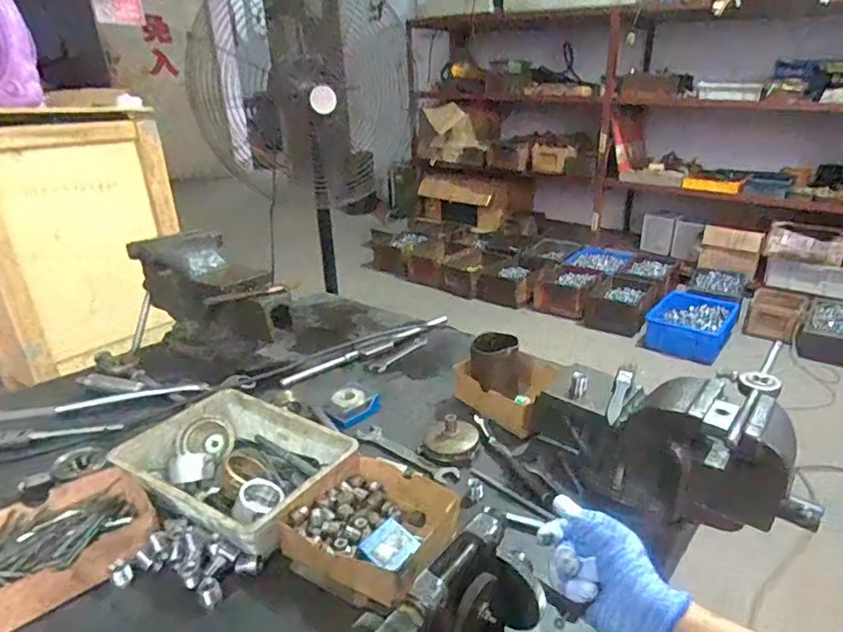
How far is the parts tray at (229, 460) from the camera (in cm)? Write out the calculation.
Endpoints: (109, 451), (279, 546)
True span ≈ 23.8 cm
Span in pixels = √((279 − 109)² + (546 − 451)²) = 195 px
Focal length ≈ 550 px
Distance = focal length × true span / span in pixels = 550 × 23.8 / 195 = 67.1 cm
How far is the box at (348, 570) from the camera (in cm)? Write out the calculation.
Endpoints: (297, 498), (428, 566)
True span ≈ 16.5 cm
Span in pixels = √((428 − 297)² + (566 − 498)²) = 148 px
Distance = focal length × true span / span in pixels = 550 × 16.5 / 148 = 61.3 cm
